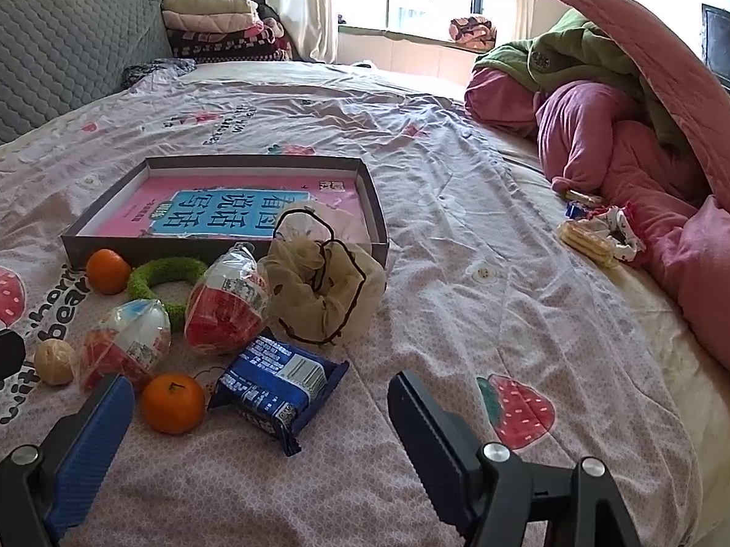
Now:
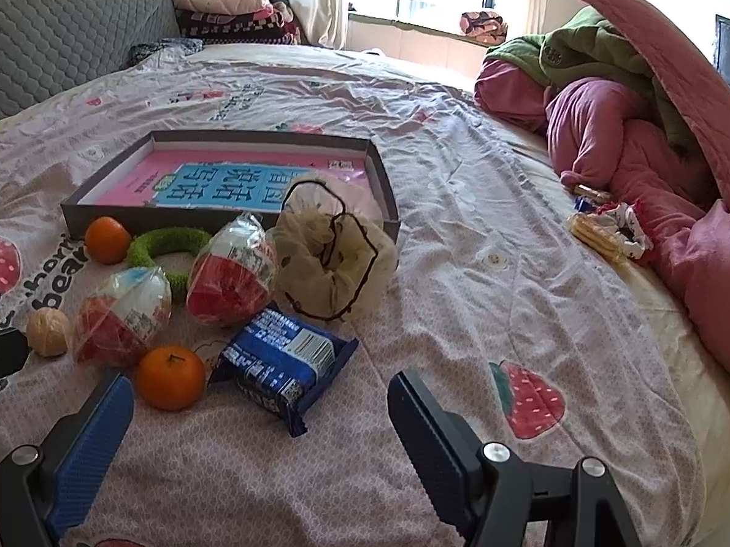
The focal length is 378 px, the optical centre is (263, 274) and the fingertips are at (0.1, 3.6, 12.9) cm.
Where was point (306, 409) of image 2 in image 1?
[300, 430]
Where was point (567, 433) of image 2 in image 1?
[557, 442]
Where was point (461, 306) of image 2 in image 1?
[449, 324]
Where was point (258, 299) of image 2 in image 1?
[252, 327]
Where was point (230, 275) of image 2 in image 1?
[224, 306]
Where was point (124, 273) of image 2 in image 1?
[125, 306]
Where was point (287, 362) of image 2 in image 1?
[281, 386]
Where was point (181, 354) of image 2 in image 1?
[182, 382]
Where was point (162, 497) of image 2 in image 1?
[168, 515]
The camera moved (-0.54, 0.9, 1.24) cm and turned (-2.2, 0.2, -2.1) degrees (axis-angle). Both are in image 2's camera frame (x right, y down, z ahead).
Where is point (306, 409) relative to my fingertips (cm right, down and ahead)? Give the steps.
In image 1: (300, 430)
Lens distortion: small
Without the rotation = (300, 430) rotated by (2.2, -0.2, 2.1) degrees = (293, 414)
Shift in x = 293 - 306 = -13 px
Pixels from centre = 293 - 263 = 30 px
Depth = (focal length × move right - pixels from centre × move ahead) / shift = (378 × (-0.54) - 30 × 1.24) / (-13) = (-204.12 - 37.2) / (-13) = -241.32 / (-13) = 18.6 cm
Right of the camera ≈ 2.2 cm
Down from the camera ≈ 6.9 cm
From the fingertips = (right, down, depth) - fingertips = (2.2, 6.9, 18.6) - (0.1, 3.6, 12.9) = (2.1, 3.3, 5.7) cm
Would closing now pinch that exact spot? no
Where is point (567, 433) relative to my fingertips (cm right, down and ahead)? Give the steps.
In image 1: (557, 442)
Lens distortion: too large to triangulate
Depth by eye ≈ 16.9 cm
Right of the camera ≈ 19.9 cm
Down from the camera ≈ 10.4 cm
From the fingertips = (right, down, depth) - fingertips = (19.9, 10.4, 16.9) - (0.1, 3.6, 12.9) = (19.8, 6.8, 4.0) cm
Would closing now pinch that exact spot? no
